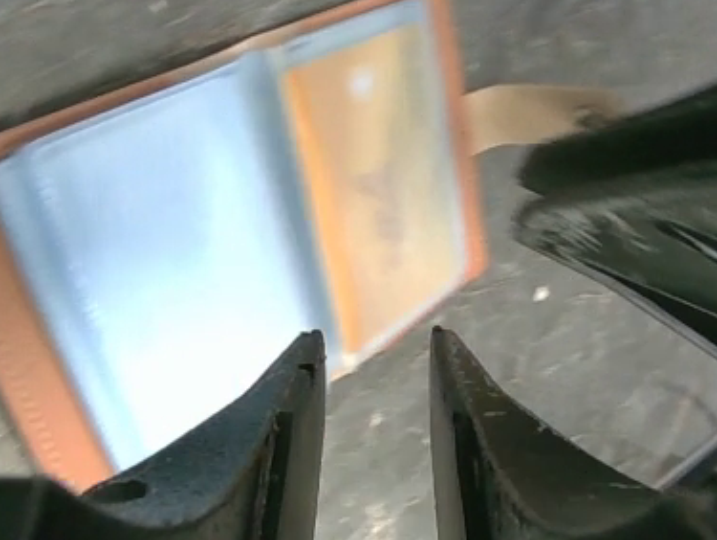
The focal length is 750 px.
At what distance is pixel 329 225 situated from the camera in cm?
21.1

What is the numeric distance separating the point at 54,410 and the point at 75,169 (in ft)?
0.179

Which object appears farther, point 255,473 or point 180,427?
point 180,427

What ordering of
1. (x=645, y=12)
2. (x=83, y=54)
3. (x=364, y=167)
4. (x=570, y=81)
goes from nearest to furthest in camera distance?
(x=83, y=54) < (x=364, y=167) < (x=570, y=81) < (x=645, y=12)

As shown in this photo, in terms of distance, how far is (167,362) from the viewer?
0.608ft

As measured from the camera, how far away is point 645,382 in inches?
16.16

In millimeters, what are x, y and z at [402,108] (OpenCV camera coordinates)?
(13, -49, 227)

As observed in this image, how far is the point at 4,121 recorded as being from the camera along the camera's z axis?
15.4cm

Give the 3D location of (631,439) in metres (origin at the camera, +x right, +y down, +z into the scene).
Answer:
(0.153, 0.095, 0.416)

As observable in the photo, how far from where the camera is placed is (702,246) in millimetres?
186

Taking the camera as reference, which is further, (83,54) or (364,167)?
(364,167)

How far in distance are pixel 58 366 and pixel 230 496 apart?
0.113m

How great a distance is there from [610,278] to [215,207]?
10.4 cm

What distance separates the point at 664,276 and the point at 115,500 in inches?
6.39

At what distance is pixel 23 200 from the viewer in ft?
0.508

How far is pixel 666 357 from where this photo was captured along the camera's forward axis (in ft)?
1.387

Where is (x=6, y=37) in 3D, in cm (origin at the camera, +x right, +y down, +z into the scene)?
(-7.0, -4.6, 15.0)

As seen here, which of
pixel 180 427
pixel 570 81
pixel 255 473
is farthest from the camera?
pixel 570 81

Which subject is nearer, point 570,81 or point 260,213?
point 260,213

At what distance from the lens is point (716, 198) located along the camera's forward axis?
178mm

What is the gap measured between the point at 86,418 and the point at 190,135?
7.0 centimetres

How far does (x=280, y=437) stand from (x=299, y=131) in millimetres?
120

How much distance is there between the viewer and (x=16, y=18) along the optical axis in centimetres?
15.0
